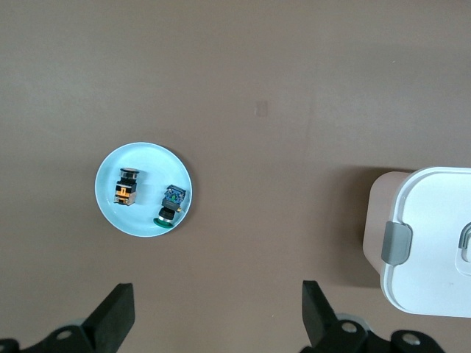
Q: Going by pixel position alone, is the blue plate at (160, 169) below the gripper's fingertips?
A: No.
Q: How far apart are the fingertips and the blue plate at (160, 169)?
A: 42.2 centimetres.
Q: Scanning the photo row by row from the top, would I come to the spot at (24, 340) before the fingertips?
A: No.
